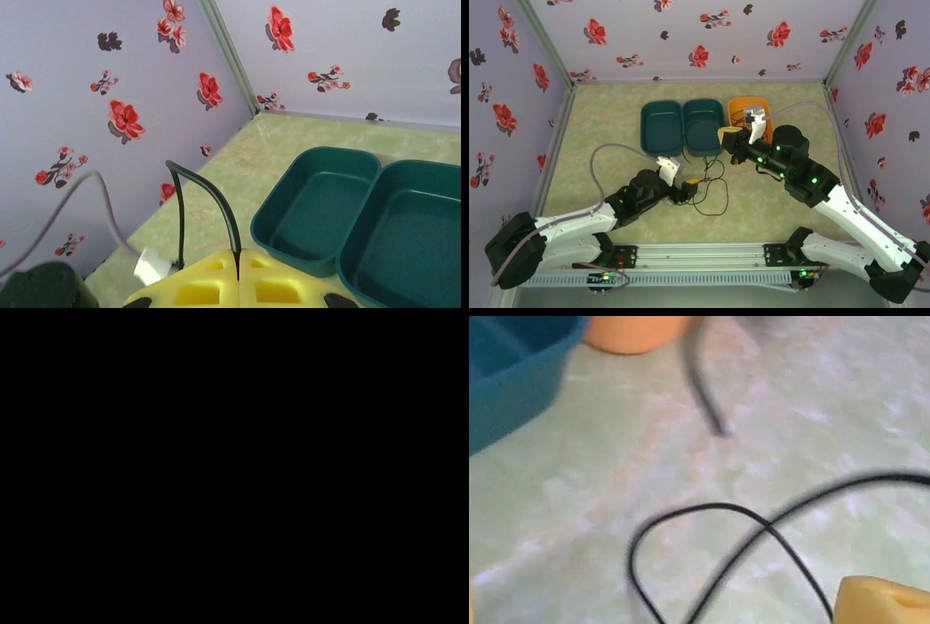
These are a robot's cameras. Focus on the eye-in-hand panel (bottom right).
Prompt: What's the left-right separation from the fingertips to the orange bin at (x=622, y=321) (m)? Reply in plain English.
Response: I need to move sideways to line up with the orange bin at (x=622, y=321), and the move is 0.022 meters to the left.

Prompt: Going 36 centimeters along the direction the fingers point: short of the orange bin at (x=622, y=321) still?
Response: No

